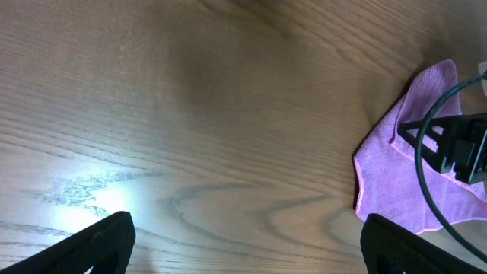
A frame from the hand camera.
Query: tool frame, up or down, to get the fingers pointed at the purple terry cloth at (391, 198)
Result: down
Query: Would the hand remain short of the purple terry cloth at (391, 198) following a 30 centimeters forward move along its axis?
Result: nope
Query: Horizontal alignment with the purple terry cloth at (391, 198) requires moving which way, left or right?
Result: right
